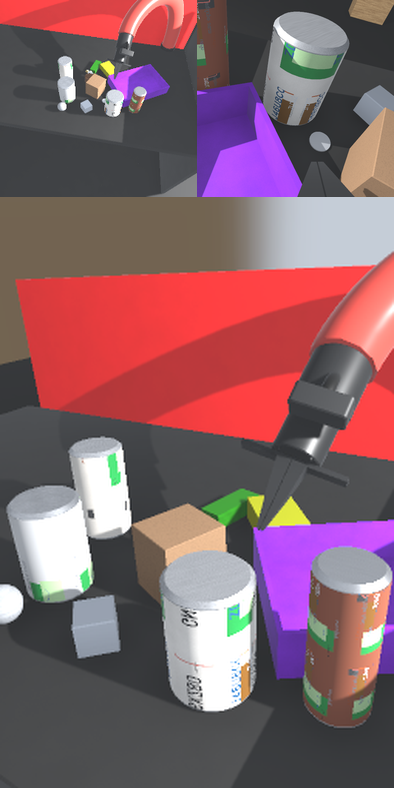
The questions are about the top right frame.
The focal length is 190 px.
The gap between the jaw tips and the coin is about 11.0 cm.
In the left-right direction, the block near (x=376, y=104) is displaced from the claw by 8.6 cm to the right.
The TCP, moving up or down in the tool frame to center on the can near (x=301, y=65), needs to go 6.2 cm up.
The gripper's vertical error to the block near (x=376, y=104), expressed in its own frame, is 1.9 cm up.
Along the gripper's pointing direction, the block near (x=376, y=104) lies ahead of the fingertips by 13.2 cm.
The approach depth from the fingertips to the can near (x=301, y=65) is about 5.7 cm.
